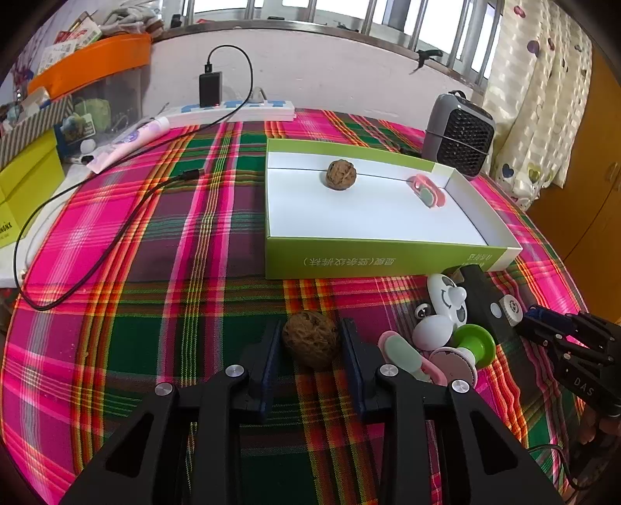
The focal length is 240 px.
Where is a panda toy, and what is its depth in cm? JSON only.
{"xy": [446, 297], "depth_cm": 13.3}
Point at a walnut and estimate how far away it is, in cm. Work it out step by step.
Pixel: (340, 175)
Opposite edges: (327, 167), (353, 183)
Size in the image = √((353 − 327)² + (183 − 167)²) = 31 px
Physical size ≈ 2.8 cm
Distance from the camera = focal length × physical size ÷ size in the image = 240 × 2.8 ÷ 31 = 21.7 cm
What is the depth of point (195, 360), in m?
0.109
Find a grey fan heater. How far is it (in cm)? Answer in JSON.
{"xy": [458, 136], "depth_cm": 26.4}
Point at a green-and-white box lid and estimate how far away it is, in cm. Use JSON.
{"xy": [380, 261], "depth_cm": 14.6}
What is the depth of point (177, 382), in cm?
9.9
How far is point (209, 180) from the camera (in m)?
0.213
